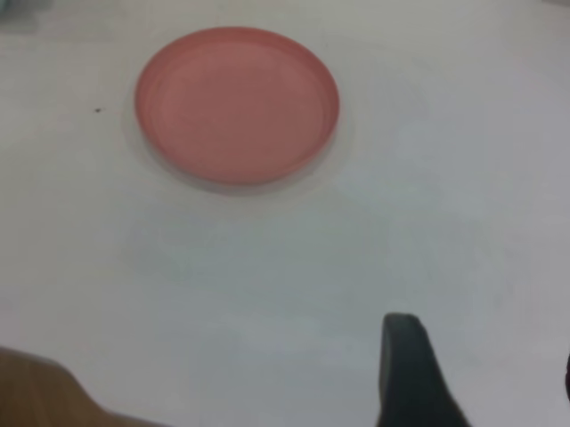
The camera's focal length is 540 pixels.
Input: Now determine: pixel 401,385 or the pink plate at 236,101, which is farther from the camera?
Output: pink plate at 236,101
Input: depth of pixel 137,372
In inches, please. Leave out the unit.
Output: 16.4
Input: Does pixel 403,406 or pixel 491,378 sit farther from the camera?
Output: pixel 491,378
